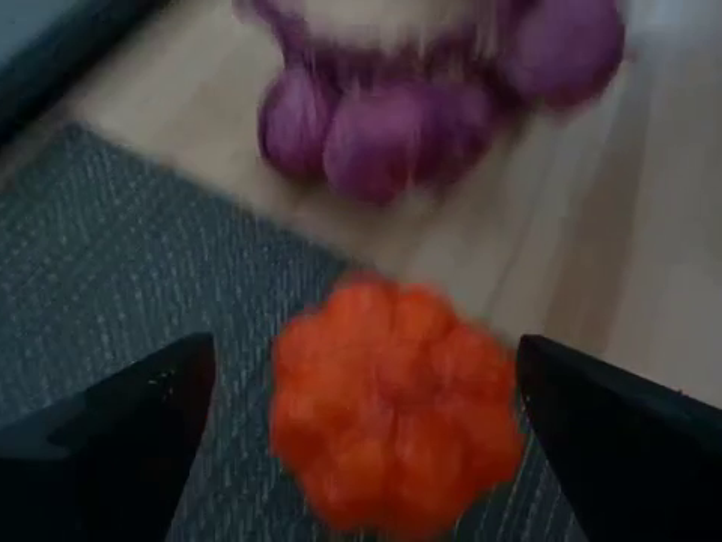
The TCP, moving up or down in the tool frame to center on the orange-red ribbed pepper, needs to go 2.3 cm down.
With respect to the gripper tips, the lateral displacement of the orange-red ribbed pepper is 0.6 cm to the right.
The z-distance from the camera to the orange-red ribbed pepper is 13.2 cm.
